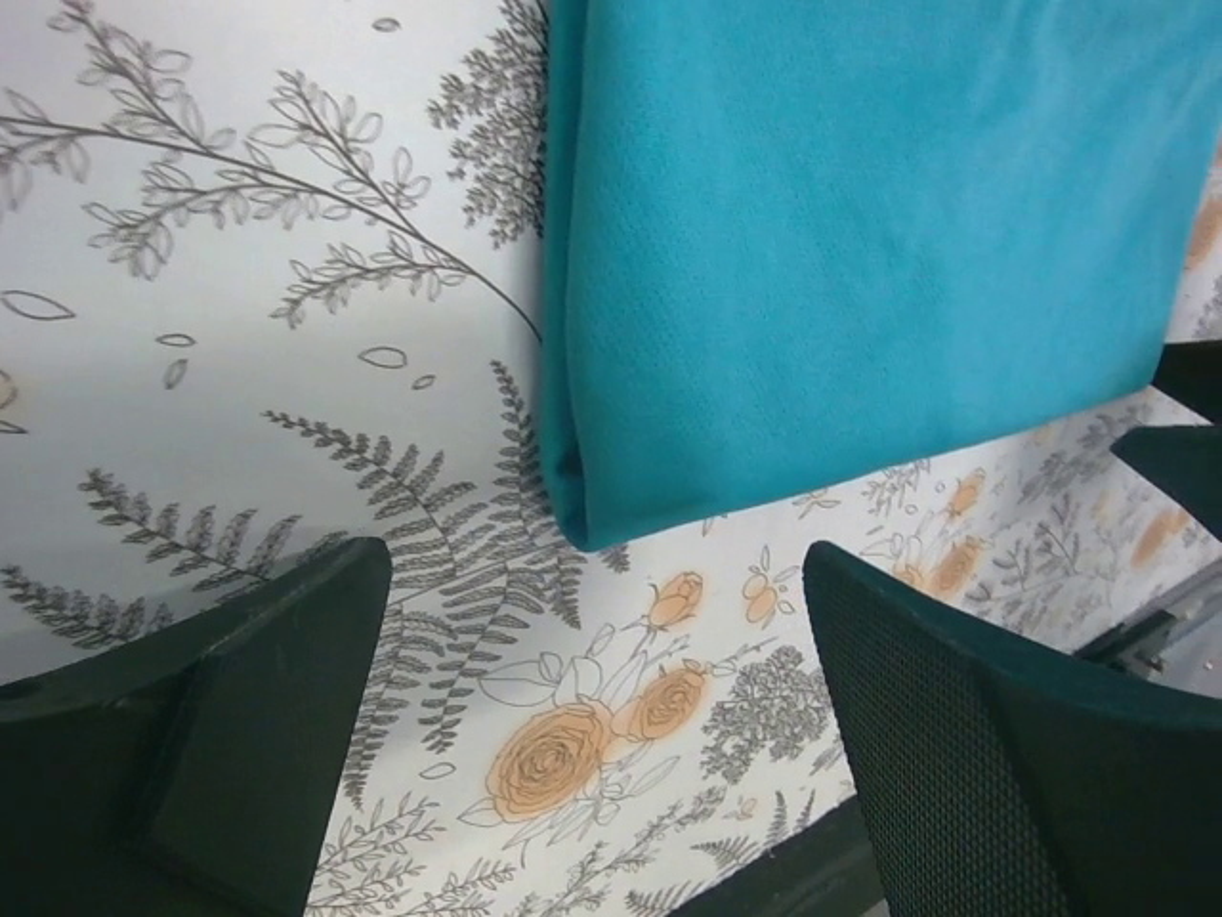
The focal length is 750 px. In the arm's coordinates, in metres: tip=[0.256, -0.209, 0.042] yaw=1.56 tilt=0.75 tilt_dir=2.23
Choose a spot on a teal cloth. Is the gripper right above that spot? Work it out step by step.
Teal cloth: at (860, 237)
Where the gripper would land: (524, 507)
Offset right in the picture: about 0.075 m
Offset up in the picture: about 0.055 m
Picture right, in the arm's axes = (cos(yaw), sin(yaw)) = (cos(1.56), sin(1.56)) = (0.011, 1.000)
Picture up, in the arm's axes = (-sin(yaw), cos(yaw)) = (-1.000, 0.011)
Move = offset right * picture right + offset up * picture up = 0.075 * (0.011, 1.000) + 0.055 * (-1.000, 0.011) = (-0.054, 0.076) m
New position = tip + move = (0.256, -0.209) + (-0.054, 0.076) = (0.202, -0.133) m
Length of the move = sqrt((-0.054)^2 + 0.076^2) = 0.093 m
Lined up (within 0.02 m)? 0.093 >= 0.02, so no
